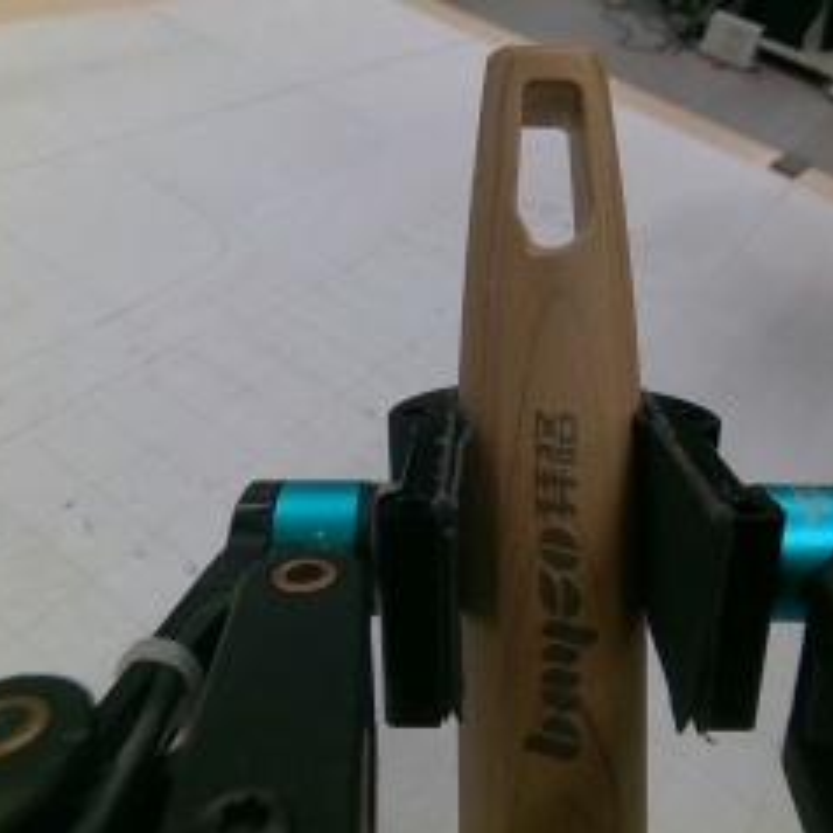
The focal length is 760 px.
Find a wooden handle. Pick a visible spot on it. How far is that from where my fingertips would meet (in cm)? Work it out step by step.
Where the fingertips would meet: pixel (537, 469), depth ≈ 11.4 cm
Wooden handle: pixel (551, 754), depth ≈ 8.0 cm
Ahead = object depth − fingertip depth = 8.0 − 11.4 = -3.4 cm
Right of the fingertips ≈ -0.1 cm
Down from the fingertips ≈ 2.8 cm
Straight-line distance = √(ahead² + right² + down²) = √((-3.4)² + (-0.1)² + 2.8²) = 4.4 cm
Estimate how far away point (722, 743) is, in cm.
19.8
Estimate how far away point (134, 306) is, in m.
0.267
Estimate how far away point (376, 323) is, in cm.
29.1
